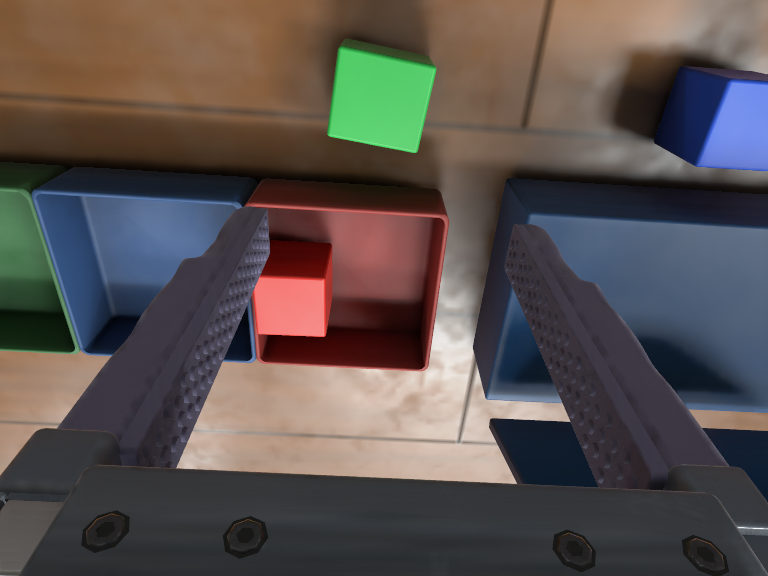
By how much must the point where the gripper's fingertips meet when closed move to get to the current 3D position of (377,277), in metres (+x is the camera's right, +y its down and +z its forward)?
(-0.007, 0.009, 0.189)

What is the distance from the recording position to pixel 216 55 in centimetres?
28.4

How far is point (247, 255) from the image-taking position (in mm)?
136

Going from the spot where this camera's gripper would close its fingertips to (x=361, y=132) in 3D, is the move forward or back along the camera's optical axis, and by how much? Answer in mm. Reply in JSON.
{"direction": "forward", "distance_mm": 95}

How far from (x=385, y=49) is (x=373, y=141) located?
51 mm

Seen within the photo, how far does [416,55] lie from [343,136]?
6.2 centimetres

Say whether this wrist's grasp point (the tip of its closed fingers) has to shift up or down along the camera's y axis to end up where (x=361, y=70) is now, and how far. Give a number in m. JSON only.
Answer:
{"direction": "up", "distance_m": 0.092}

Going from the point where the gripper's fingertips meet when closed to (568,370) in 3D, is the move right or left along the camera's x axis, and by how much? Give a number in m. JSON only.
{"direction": "right", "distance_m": 0.041}

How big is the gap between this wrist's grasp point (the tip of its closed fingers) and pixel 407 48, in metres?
0.166

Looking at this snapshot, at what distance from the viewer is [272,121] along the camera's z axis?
0.993 ft

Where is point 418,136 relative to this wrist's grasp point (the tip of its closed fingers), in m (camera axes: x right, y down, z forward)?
(0.016, -0.064, 0.096)

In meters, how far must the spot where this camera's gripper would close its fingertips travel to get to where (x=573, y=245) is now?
0.155

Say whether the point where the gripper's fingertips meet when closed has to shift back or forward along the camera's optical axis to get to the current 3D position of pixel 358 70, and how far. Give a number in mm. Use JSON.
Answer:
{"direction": "forward", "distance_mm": 79}

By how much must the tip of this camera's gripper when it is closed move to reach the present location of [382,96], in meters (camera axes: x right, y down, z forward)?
(-0.003, -0.081, 0.085)

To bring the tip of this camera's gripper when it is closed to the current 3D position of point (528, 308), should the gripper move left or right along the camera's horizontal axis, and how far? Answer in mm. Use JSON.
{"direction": "right", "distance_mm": 40}

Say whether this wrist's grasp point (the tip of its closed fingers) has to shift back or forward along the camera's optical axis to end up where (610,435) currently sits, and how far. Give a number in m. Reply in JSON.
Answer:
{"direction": "back", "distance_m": 0.075}

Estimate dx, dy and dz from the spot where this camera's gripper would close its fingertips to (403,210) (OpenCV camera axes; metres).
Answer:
(0.009, -0.028, 0.119)

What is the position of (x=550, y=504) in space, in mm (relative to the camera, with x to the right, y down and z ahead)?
(21, 27, 61)

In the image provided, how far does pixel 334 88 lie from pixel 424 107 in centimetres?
4.7

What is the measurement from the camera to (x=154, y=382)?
3.51 inches
